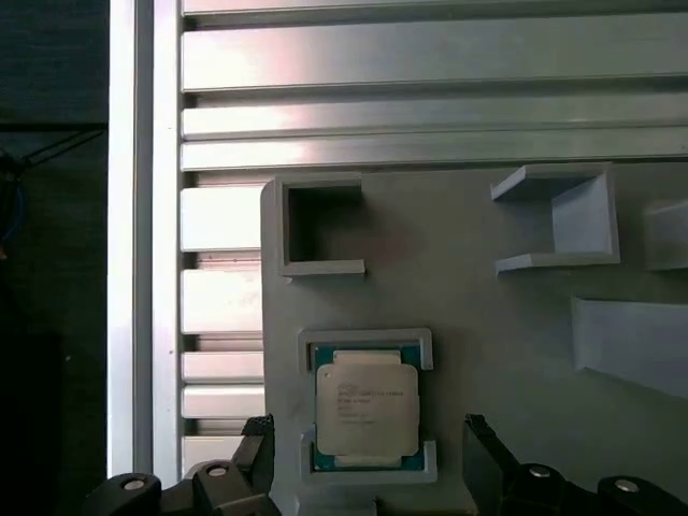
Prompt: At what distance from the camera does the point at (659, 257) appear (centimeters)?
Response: Approximately 18.8 centimeters.

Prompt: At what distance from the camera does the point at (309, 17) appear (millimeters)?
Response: 212 millimeters or so.

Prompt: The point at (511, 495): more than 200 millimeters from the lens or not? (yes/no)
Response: no

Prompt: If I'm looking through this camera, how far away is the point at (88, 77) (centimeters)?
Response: It's about 110.4 centimeters away.

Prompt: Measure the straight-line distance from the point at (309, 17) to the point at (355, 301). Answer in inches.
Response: About 5.6 inches.

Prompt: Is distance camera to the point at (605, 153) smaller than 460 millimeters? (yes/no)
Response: yes

